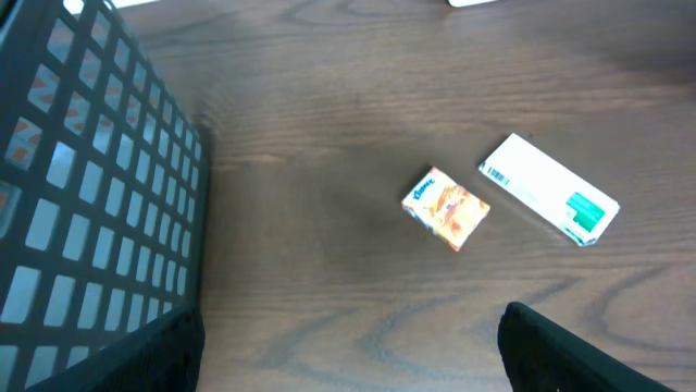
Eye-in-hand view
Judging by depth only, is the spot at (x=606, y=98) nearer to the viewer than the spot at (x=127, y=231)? No
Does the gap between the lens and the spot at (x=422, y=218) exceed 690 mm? No
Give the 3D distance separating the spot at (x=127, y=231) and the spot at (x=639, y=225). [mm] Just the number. 469
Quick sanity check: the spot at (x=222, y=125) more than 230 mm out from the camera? Yes
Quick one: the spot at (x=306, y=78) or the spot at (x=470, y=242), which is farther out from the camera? spot at (x=306, y=78)
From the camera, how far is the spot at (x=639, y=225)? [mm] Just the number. 357
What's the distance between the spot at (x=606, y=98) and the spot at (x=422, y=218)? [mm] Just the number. 276
